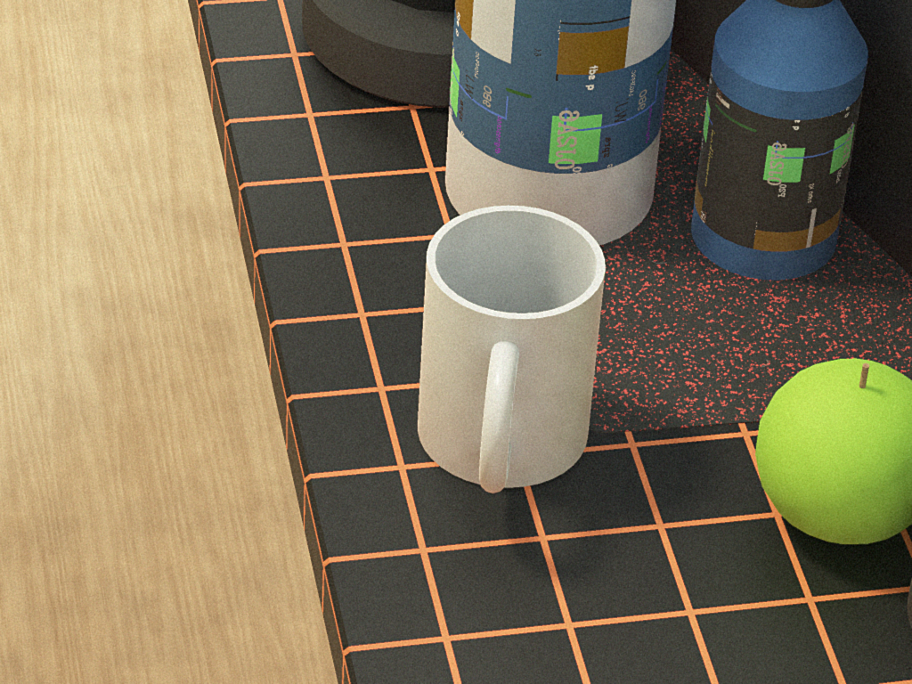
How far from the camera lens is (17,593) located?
7.494 ft

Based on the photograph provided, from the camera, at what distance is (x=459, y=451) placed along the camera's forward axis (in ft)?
3.712

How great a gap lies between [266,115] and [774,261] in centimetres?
23.3

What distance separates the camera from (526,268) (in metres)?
1.147

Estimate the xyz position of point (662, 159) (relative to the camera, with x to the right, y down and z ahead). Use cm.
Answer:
(8.8, -7.8, 129.5)

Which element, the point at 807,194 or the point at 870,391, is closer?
the point at 870,391

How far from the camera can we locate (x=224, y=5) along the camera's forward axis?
136.8cm

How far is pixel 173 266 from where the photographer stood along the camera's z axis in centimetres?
258.5

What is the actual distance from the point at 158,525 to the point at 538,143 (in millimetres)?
1188

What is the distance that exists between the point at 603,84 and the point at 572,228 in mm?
92

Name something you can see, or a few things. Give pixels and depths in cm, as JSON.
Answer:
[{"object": "mug", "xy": [508, 365], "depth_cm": 107.8}]

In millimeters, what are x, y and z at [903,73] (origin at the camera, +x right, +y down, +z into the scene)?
(178, -107, 1205)

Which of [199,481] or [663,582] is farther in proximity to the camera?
[199,481]

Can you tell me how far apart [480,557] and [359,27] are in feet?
0.958

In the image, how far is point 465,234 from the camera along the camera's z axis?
1.129 metres

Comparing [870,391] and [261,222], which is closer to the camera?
[870,391]

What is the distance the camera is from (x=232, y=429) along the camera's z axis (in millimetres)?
2434

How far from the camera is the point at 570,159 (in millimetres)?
1214
